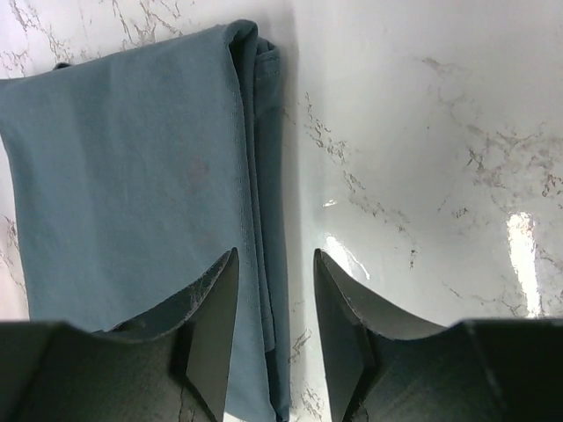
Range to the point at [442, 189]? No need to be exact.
6 inches.
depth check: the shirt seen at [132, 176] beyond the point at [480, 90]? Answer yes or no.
Yes.
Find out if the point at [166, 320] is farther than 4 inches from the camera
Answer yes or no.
No.
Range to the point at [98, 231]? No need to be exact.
9 inches.
